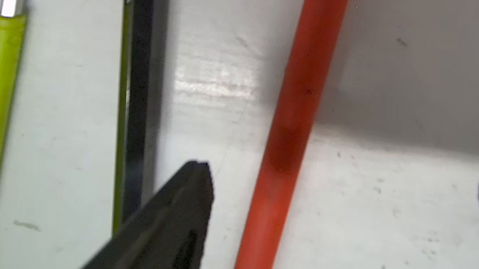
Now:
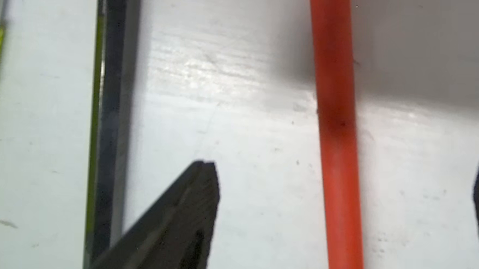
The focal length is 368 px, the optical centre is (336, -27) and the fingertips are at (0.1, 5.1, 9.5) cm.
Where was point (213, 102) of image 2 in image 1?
[246, 89]
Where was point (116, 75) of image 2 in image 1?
[144, 60]
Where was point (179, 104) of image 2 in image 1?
[210, 93]
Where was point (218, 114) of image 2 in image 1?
[251, 103]
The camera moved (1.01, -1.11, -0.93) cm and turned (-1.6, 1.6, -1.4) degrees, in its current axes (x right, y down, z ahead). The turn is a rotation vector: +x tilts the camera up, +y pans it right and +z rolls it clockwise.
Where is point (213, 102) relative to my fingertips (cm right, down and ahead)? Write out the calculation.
Same point in image 1: (246, 89)
Lens distortion: small, but non-square pixels can throw off triangulation
Depth by eye ≈ 13.2 cm
Right of the camera ≈ -4.4 cm
Down from the camera ≈ 4.3 cm
From the fingertips = (right, down, depth) − fingertips = (-4.4, 4.3, 13.2) − (0.1, 5.1, 9.5) = (-4.5, -0.8, 3.7) cm
If I closed now, would that point be between the fingertips? no
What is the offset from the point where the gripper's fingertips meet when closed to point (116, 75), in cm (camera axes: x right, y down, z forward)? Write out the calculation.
Same point in image 1: (144, 60)
Lens distortion: small
Corrected for the turn = (144, 60) rotated by (1.6, -1.6, 1.4) degrees = (130, 46)
Parallax in y = 46 − 75 = -29 px
Pixels from centre = 46 − (-27) = 73 px
Depth = (focal length × move down − pixels from centre × move ahead) ÷ parallax = (368 × (-1.11) − 73 × (-0.93)) ÷ (-29) = (-408.48 − (-67.89)) ÷ (-29) = -340.59 ÷ (-29) = 11.7 cm
Right of the camera ≈ -7.0 cm
Down from the camera ≈ 3.0 cm
From the fingertips = (right, down, depth) − fingertips = (-7.0, 3.0, 11.7) − (0.1, 5.1, 9.5) = (-7.1, -2.1, 2.2) cm
If I closed now, would that point be between the fingertips? no
